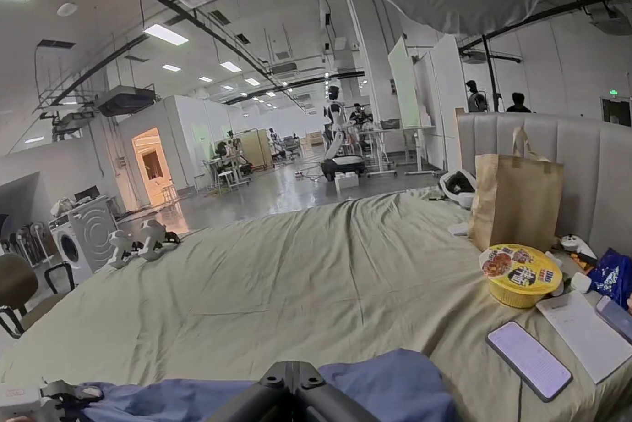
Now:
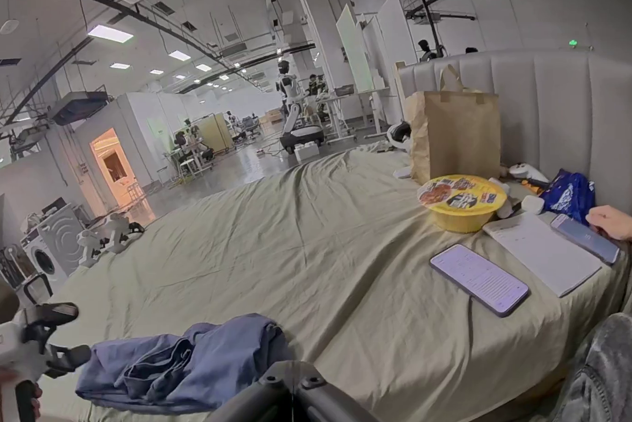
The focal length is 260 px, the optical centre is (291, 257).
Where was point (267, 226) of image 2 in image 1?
[318, 267]
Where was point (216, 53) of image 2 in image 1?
[266, 69]
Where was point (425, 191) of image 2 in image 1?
[486, 260]
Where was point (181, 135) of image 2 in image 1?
[222, 145]
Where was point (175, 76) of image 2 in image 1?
[223, 86]
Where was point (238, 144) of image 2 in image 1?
[276, 162]
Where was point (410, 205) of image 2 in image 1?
[466, 269]
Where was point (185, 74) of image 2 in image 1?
[233, 85]
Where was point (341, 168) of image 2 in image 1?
[393, 212]
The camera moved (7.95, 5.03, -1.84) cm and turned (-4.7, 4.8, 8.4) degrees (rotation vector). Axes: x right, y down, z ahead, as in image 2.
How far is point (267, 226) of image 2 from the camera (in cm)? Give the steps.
In image 1: (318, 267)
Lens distortion: small
Corrected for the turn = (318, 267) rotated by (4.7, -4.8, -8.4) degrees = (296, 243)
Disparity in x = 296 − 267 = 29 px
Pixels from centre = 296 − 291 = 5 px
Depth = (focal length × move right − pixels from centre × move ahead) / disparity = (260 × 7.95 − 5 × (-1.84)) / 29 = (2067 − (-9.2)) / 29 = 2076.2 / 29 = 71.6 cm
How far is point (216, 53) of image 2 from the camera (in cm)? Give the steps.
In image 1: (266, 69)
Lens distortion: too large to triangulate
Estimated depth ≈ 573.5 cm
